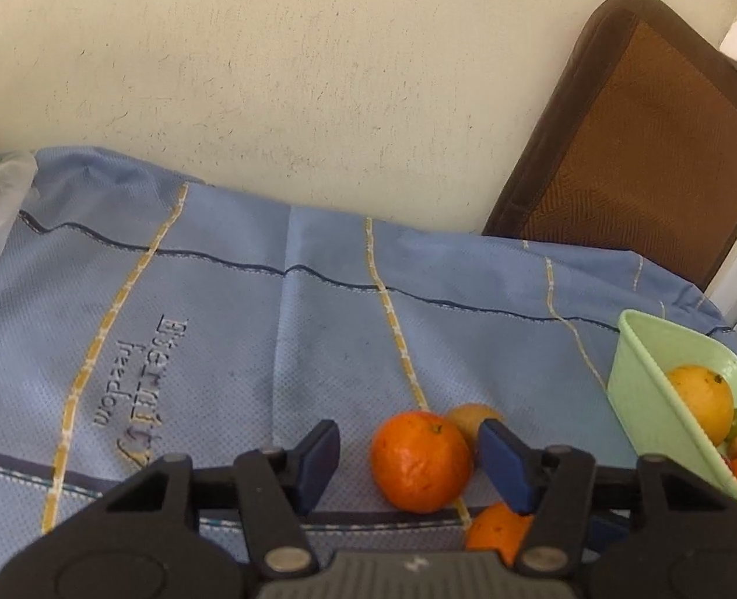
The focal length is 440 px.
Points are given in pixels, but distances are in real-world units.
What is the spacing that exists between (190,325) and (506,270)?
0.252 meters

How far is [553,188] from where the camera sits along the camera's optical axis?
1.175 ft

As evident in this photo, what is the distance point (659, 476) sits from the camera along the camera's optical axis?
73 mm

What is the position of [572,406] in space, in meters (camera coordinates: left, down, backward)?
(-0.123, 0.064, -0.236)

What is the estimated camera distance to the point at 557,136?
326 mm

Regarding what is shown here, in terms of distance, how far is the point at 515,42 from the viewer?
0.957 feet

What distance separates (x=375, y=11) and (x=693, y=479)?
0.330 m

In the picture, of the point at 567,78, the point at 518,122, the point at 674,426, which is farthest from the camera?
the point at 518,122

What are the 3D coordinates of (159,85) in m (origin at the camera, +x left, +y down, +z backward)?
(0.164, -0.165, -0.277)

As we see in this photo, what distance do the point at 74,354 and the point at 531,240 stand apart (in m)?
0.378

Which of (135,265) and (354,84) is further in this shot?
(354,84)

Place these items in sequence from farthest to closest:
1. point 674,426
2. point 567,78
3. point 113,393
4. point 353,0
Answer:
point 567,78 > point 353,0 > point 674,426 > point 113,393

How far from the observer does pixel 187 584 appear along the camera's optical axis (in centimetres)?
4.9

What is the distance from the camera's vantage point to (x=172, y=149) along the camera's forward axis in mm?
311

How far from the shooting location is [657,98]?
30.0cm

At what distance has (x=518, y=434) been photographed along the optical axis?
0.201m

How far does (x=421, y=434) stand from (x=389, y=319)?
117mm

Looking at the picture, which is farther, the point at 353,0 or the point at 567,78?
the point at 567,78

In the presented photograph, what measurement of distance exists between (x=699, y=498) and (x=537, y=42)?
13.68 inches

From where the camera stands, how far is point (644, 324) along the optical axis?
0.261 meters

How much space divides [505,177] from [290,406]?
290mm

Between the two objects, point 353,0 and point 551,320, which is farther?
point 551,320

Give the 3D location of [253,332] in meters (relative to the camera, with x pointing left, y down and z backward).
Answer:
(0.058, 0.016, -0.213)
